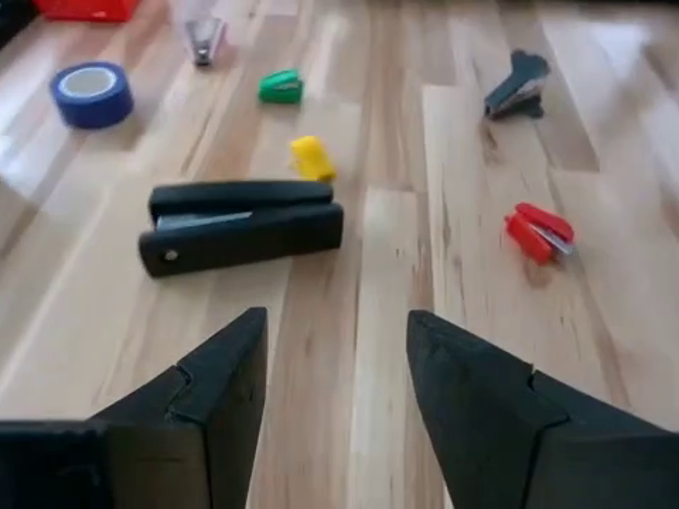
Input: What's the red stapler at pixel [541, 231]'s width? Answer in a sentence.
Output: The width of the red stapler at pixel [541, 231] is 4.1 cm.
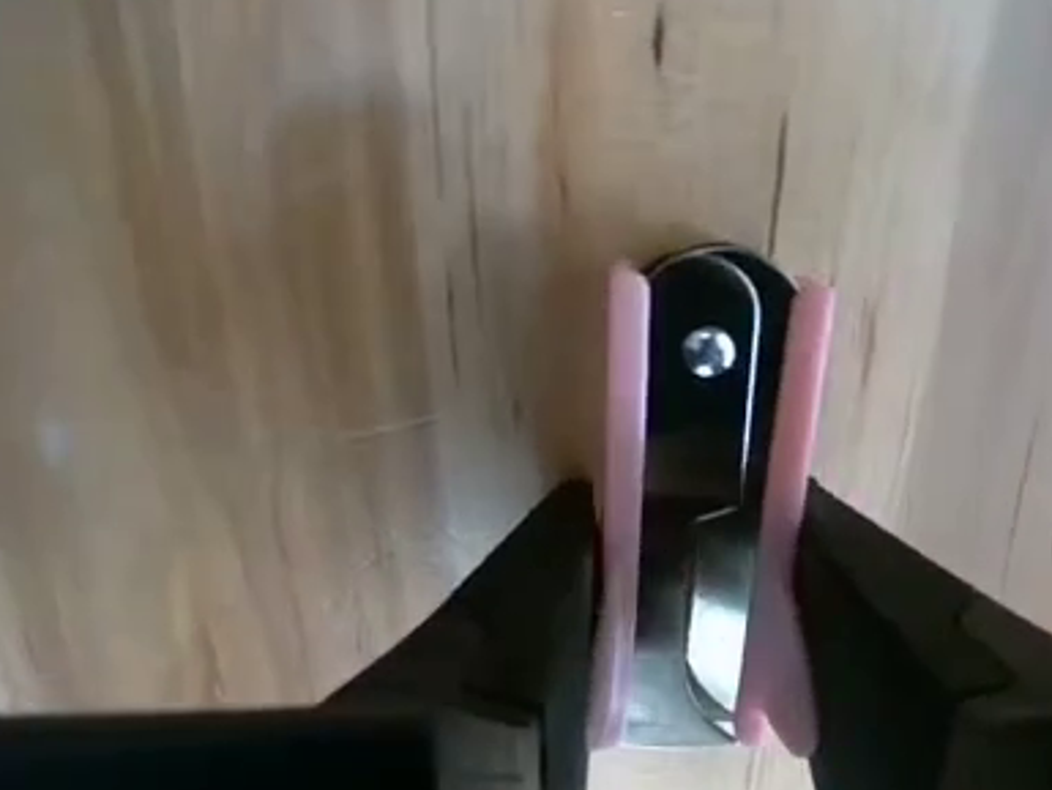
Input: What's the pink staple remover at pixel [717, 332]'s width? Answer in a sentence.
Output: The width of the pink staple remover at pixel [717, 332] is 2.1 cm.
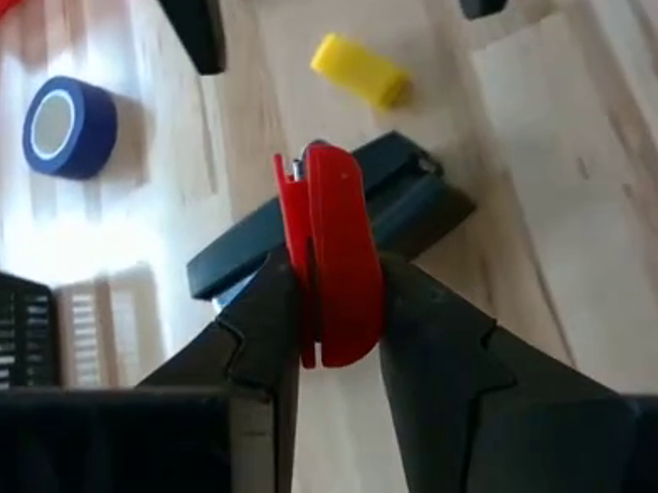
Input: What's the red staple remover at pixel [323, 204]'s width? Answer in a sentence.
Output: The width of the red staple remover at pixel [323, 204] is 1.4 cm.
